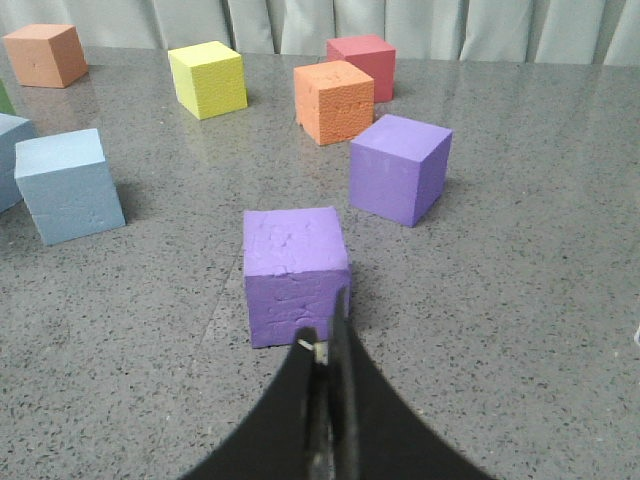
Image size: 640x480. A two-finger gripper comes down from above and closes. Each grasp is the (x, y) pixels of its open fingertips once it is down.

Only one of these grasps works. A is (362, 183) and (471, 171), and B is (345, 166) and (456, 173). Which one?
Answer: B

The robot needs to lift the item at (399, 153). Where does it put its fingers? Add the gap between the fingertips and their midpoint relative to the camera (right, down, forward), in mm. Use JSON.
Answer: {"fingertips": [[345, 176], [450, 163]], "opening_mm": 90, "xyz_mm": [67, -48, 401]}

